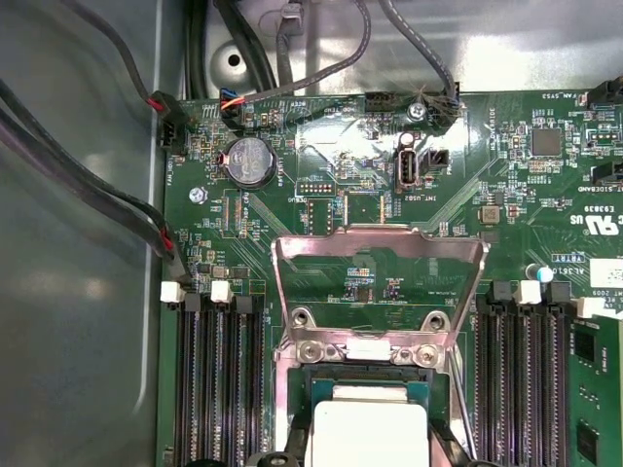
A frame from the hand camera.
Q: Looking at the coin battery @ (247, 161), how wide is it? (in centimeters)
A: 2.3
Q: Given the cpu cover @ (370, 433) and the coin battery @ (247, 161), return the one farther from the camera.
A: coin battery
